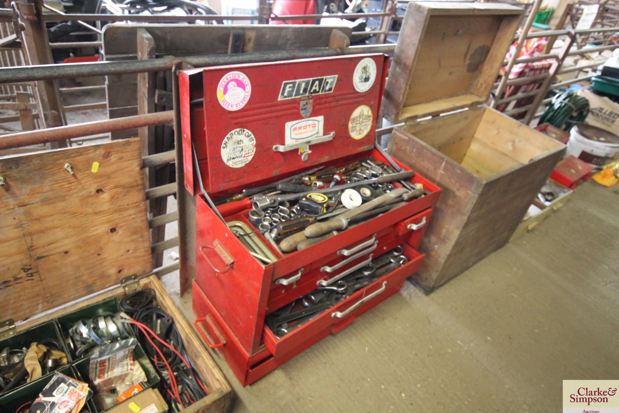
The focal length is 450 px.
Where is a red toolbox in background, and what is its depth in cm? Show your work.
Pixel: (273, 150)
Opposite edges: (273, 368), (293, 61)
Apparent size = √((293 − 273)² + (368 − 61)²) = 308 px
Real size ≈ 87.8 cm
Distance from the camera = focal length × real size ÷ apparent size = 450 × 87.8 ÷ 308 = 128.3 cm
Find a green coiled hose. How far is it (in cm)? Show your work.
Pixel: (566, 111)
Opposite edges: (539, 121), (588, 102)
Apparent size = √((588 − 539)² + (121 − 102)²) = 53 px
Real size ≈ 33.0 cm
Distance from the camera = focal length × real size ÷ apparent size = 450 × 33.0 ÷ 53 = 280.2 cm
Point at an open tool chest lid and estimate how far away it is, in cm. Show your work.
Pixel: (276, 118)
Opposite edges: (183, 142), (382, 90)
Apparent size = √((382 − 183)² + (142 − 90)²) = 206 px
Real size ≈ 57.2 cm
Distance from the camera = focal length × real size ÷ apparent size = 450 × 57.2 ÷ 206 = 125.0 cm
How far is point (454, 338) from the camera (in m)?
1.667
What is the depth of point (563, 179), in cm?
249.5
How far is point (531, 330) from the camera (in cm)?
174.5
